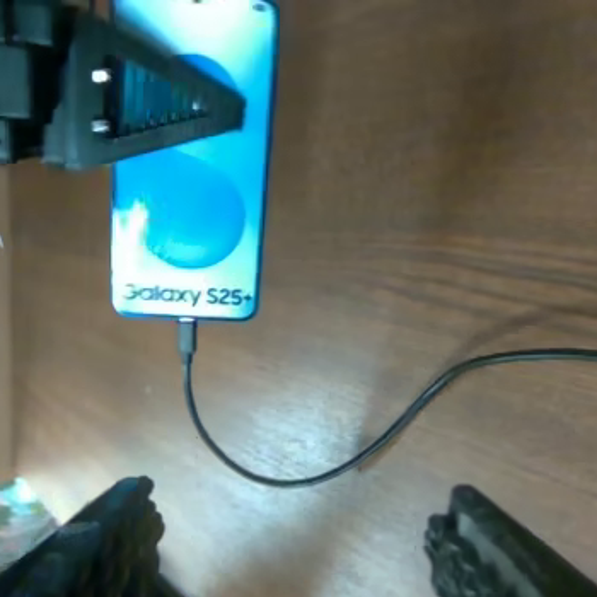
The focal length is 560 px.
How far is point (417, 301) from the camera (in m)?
0.306
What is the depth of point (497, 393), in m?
0.273
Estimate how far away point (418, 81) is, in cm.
30.1
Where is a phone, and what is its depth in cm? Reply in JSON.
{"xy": [188, 227], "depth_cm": 24.8}
